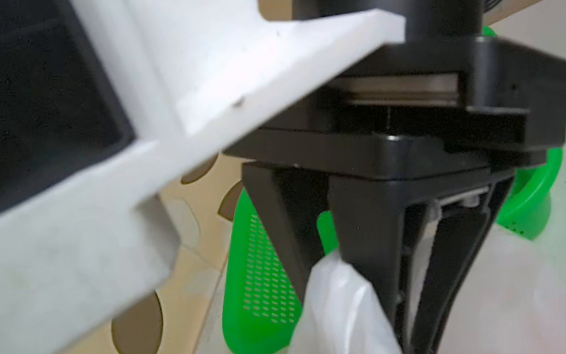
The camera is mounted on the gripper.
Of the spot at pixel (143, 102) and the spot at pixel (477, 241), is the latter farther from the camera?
Yes
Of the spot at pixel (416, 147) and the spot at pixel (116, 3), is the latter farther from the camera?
No
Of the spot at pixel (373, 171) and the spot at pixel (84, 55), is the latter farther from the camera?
No
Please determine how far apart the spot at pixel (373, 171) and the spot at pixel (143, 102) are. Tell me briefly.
~5.6 cm
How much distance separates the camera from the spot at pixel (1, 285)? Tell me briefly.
Roughly 7.0 cm from the viewpoint.
